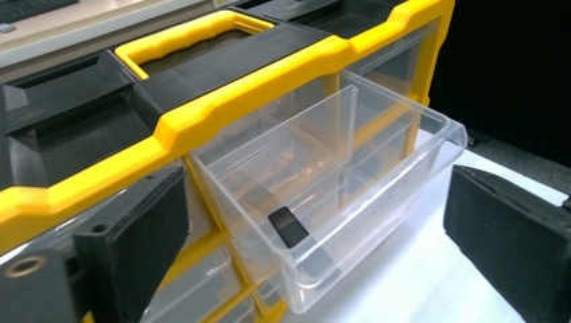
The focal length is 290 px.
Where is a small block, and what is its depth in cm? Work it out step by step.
Location: (288, 226)
Edges: (277, 234), (296, 219)
Apparent size = √((296 - 277)² + (234 - 219)²) = 24 px
Physical size ≈ 1.7 cm
Depth = focal length × physical size / apparent size = 290 × 1.7 / 24 = 20.5 cm
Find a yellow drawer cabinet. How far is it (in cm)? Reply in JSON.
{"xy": [221, 86], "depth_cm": 16.3}
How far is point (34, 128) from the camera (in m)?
0.159
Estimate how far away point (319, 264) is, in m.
0.112
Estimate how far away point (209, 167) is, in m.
0.159
